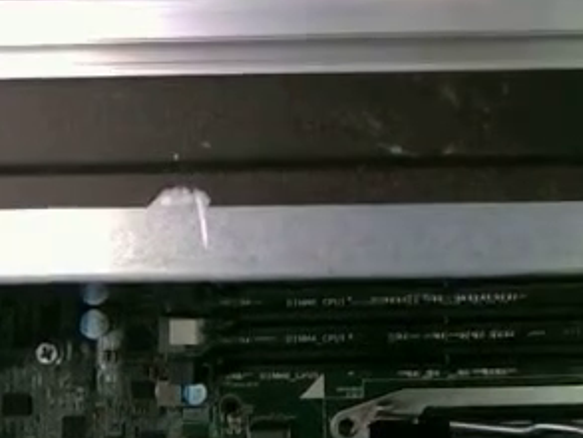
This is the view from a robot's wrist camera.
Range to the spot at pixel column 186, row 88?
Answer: roughly 70 millimeters
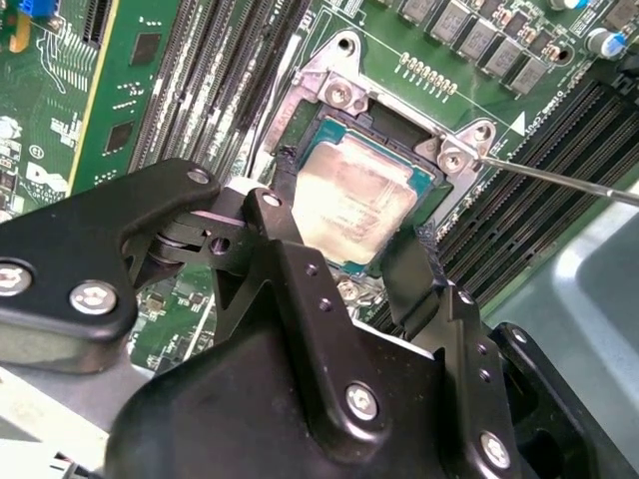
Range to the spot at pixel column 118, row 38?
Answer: roughly 98 millimeters
